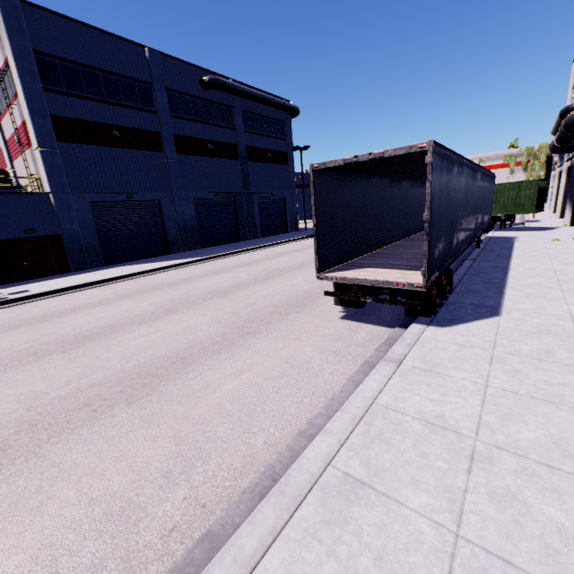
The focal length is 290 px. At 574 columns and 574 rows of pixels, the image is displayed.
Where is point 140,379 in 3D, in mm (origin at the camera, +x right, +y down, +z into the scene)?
(-2944, 1864, 5762)

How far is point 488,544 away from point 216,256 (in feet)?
66.3

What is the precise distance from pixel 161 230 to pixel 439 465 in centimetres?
2454

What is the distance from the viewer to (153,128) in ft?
71.8

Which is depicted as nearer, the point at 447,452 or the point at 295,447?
the point at 447,452

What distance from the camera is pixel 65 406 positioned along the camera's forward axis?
5.09 m

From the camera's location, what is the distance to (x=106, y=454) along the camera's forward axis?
13.0 feet

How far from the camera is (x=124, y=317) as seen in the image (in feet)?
31.6

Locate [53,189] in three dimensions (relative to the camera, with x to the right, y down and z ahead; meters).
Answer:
(-14.17, -5.90, 17.41)

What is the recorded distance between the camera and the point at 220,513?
3049 millimetres

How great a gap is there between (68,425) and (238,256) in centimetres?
1709

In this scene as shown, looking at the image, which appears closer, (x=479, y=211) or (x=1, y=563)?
(x=1, y=563)

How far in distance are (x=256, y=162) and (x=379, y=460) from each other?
31.5 m

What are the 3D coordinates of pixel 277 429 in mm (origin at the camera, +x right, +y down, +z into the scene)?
(-137, 2061, 4160)

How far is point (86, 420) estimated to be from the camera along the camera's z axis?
470 centimetres

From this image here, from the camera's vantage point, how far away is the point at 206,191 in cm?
2606

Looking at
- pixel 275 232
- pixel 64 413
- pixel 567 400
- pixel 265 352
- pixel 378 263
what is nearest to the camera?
pixel 567 400

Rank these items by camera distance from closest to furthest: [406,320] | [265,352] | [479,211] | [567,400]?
[567,400], [265,352], [406,320], [479,211]

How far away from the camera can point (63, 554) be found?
9.14ft

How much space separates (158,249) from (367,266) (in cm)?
2016

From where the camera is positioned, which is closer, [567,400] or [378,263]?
[567,400]

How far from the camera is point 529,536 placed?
2.39 meters

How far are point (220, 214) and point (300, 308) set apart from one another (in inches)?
844
